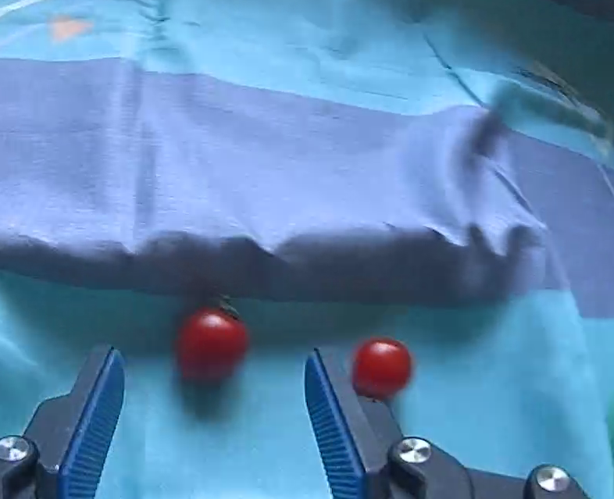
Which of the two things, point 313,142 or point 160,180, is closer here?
point 160,180

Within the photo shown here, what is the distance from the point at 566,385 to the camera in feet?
0.716

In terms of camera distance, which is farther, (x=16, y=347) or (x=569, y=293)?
(x=569, y=293)

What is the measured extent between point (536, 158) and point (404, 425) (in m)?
0.260

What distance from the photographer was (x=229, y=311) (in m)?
0.192

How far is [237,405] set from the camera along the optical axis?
19.0 centimetres

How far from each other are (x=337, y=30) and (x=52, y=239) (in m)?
0.280

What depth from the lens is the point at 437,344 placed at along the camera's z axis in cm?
23.5

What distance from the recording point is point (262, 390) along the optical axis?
0.196 m

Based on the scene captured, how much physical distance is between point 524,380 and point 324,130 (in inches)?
7.31

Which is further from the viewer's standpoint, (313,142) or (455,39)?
(455,39)

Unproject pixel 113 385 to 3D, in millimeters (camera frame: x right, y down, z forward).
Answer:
(-46, 33, 106)

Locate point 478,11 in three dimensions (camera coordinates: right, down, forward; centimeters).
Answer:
(19.5, -25.0, 44.9)

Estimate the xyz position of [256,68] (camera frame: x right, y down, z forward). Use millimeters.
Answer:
(-30, -119, 299)

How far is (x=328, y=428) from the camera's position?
0.100 metres

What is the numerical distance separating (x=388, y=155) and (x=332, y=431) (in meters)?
0.224

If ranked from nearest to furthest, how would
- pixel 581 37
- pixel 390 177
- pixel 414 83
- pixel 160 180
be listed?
pixel 160 180
pixel 390 177
pixel 414 83
pixel 581 37

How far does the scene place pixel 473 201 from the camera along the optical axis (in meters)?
0.263

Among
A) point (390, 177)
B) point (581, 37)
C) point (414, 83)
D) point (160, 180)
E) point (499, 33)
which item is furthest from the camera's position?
point (581, 37)

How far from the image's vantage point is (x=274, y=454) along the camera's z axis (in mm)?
184

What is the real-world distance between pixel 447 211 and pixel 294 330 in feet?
0.337

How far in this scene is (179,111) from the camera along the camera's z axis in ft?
0.838

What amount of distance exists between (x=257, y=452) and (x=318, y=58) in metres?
0.265
